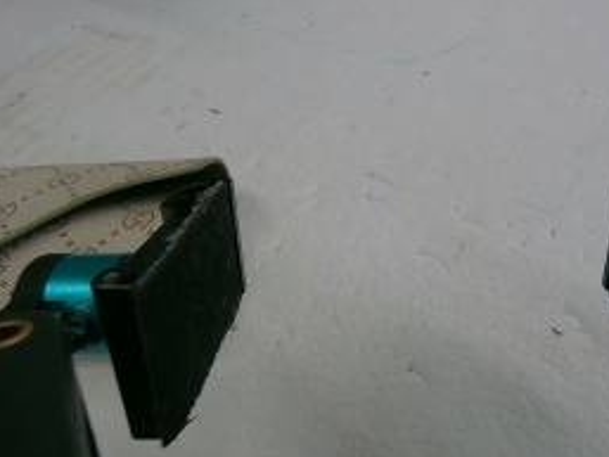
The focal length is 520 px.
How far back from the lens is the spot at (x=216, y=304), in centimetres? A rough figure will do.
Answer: It's roughly 10 centimetres from the lens.
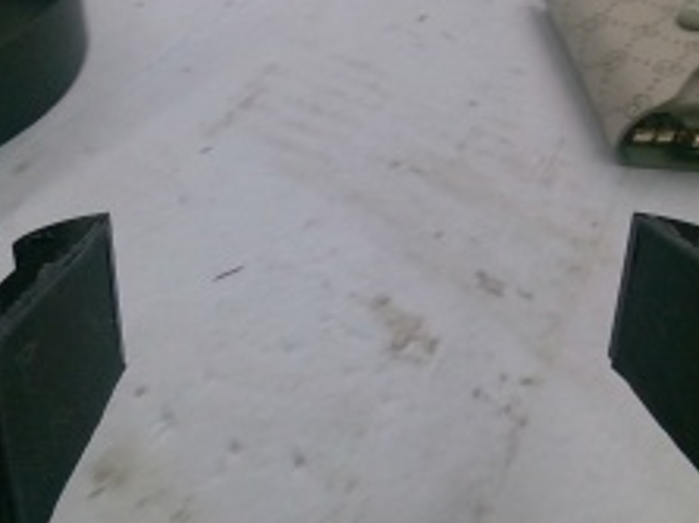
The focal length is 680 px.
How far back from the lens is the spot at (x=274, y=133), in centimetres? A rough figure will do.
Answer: It's roughly 22 centimetres from the lens.
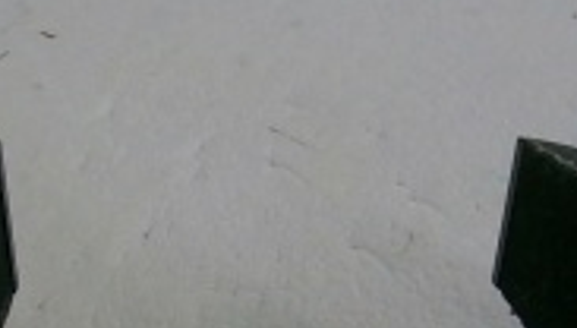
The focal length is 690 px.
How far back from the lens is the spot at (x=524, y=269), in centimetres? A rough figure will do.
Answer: It's roughly 11 centimetres from the lens.
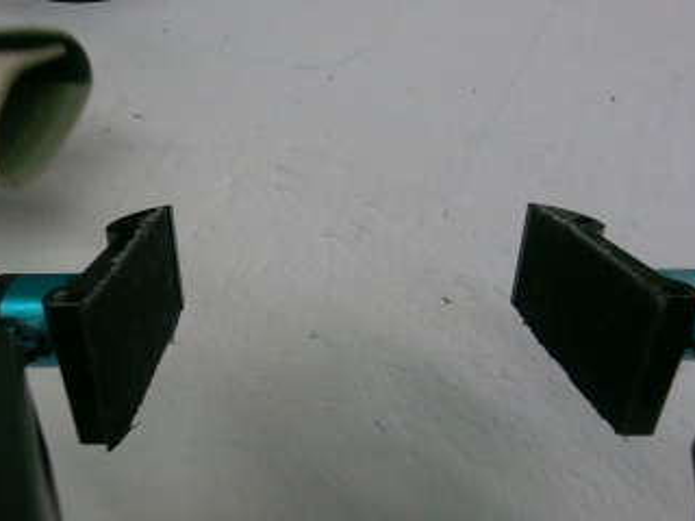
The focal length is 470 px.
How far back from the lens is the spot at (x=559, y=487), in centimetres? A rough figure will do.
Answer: It's roughly 11 centimetres from the lens.
